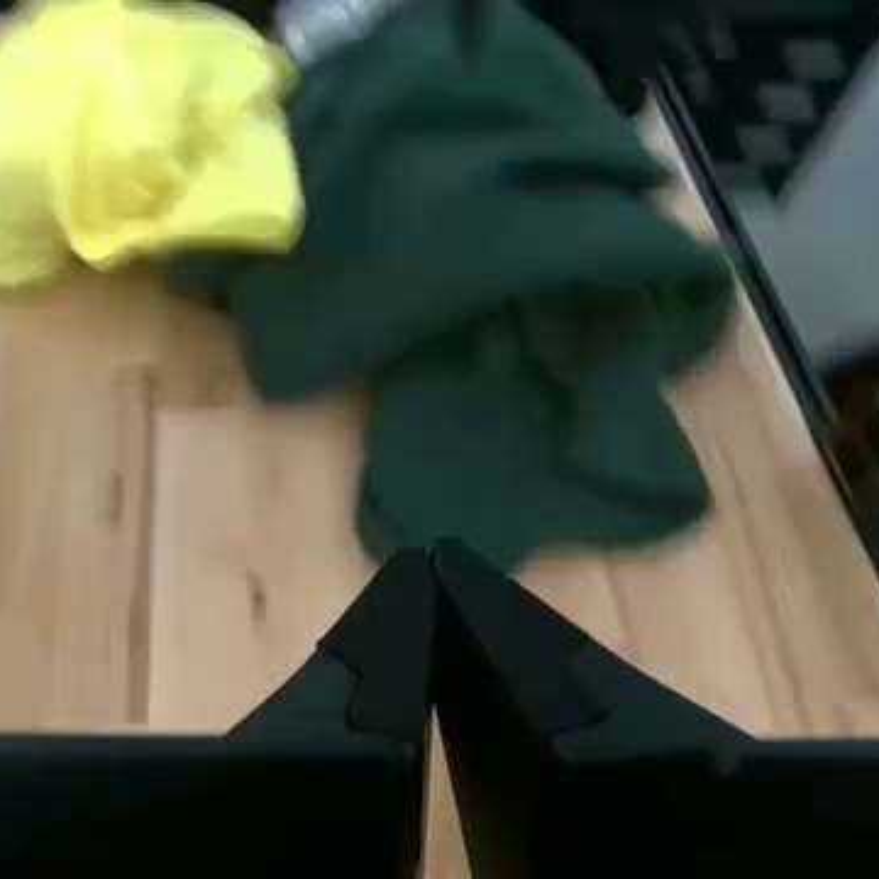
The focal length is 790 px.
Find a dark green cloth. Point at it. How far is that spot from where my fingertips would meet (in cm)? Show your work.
Where the fingertips would meet: at (424, 586), depth ≈ 11.0 cm
Dark green cloth: at (494, 284), depth ≈ 39.2 cm
Forward = object depth - fingertip depth = 39.2 - 11.0 = 28.2 cm
Right of the fingertips ≈ 6.1 cm
Down from the fingertips ≈ -10.0 cm
Distance = √(forward² + right² + down²) = √(28.2² + 6.1² + (-10.0)²) = 30.5 cm
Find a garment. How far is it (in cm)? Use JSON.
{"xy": [96, 142], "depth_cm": 39.6}
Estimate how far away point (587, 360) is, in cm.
42.3
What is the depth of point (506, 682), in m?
0.07
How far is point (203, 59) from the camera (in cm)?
42.7
